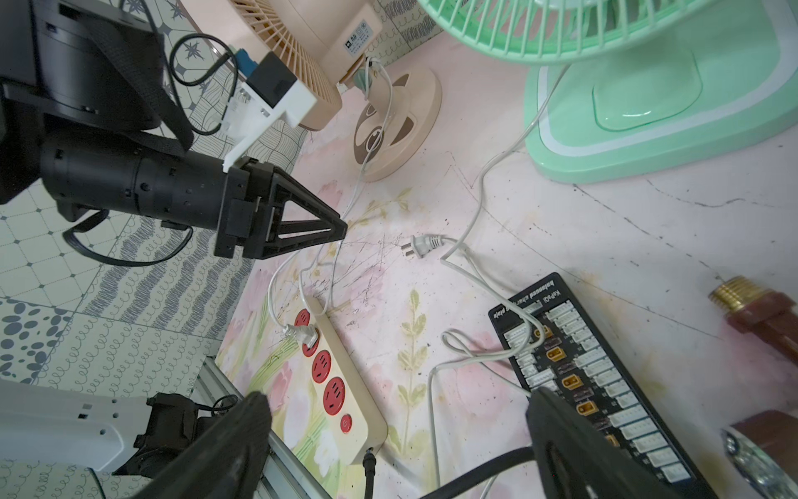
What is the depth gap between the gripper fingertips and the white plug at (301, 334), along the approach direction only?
221 mm.
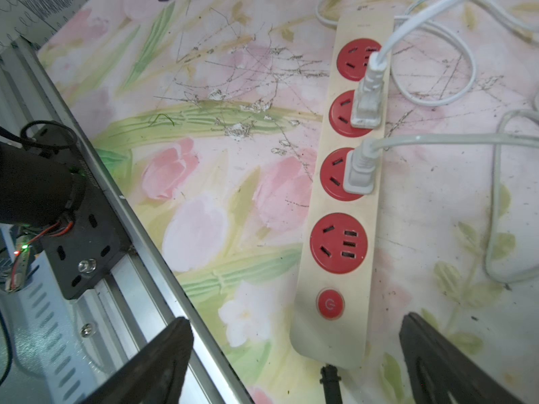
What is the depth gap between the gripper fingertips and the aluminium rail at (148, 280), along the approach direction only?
87 mm.
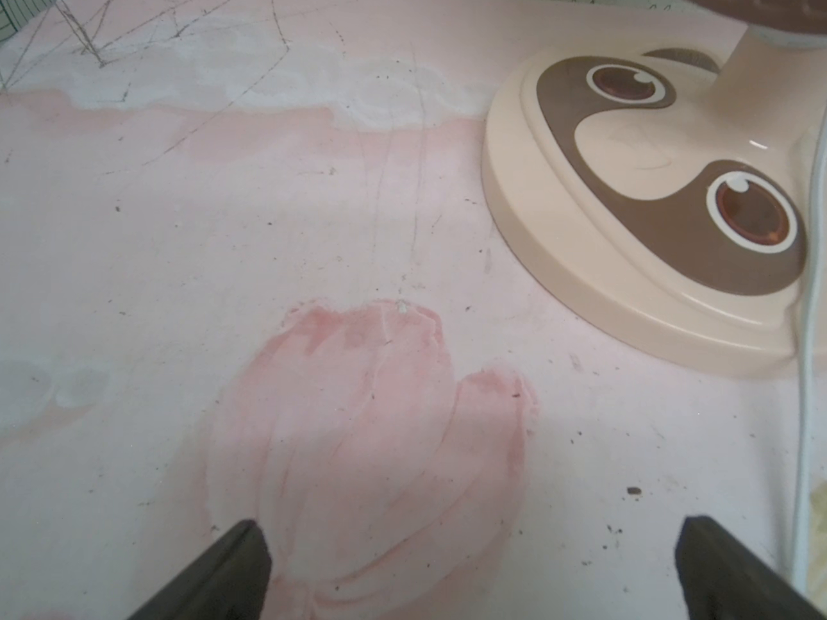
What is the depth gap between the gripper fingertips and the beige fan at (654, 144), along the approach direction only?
147 mm.
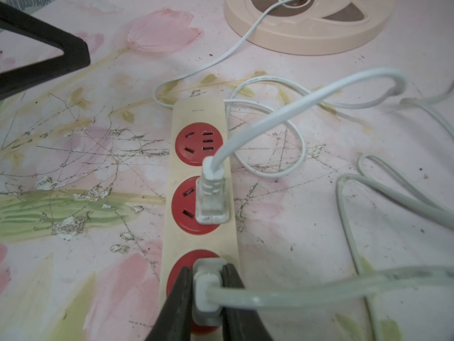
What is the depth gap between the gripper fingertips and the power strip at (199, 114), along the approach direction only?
101 mm.
